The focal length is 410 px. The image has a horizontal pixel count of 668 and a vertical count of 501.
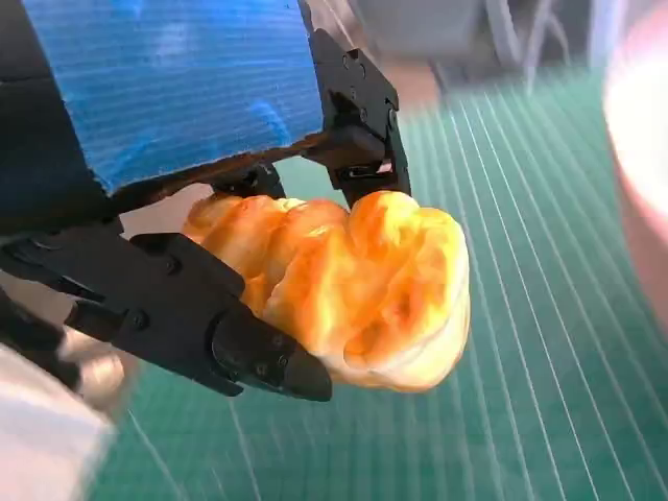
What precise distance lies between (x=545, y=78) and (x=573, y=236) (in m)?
0.18

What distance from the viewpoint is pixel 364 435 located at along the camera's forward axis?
166 millimetres

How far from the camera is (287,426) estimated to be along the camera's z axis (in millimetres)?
179

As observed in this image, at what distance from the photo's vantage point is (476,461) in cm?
14.6

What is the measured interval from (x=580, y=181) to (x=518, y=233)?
5.3 centimetres

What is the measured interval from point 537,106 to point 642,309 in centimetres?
18.3

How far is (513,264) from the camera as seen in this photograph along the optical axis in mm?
203

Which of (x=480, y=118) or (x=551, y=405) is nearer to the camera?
(x=551, y=405)

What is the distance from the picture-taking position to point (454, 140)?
0.973ft

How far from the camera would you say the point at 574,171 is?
235mm

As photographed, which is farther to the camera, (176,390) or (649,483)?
(176,390)

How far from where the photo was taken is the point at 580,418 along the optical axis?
0.15m

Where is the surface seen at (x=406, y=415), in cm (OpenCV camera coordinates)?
(3.0, 6.6, 16.6)

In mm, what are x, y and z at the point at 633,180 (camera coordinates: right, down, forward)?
(68, -16, 91)

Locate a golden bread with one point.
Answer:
(355, 287)

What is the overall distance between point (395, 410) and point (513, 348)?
5.6 cm

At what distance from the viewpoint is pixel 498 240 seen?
0.711ft

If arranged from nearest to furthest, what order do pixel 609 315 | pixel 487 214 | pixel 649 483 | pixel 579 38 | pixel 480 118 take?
pixel 649 483
pixel 609 315
pixel 487 214
pixel 480 118
pixel 579 38
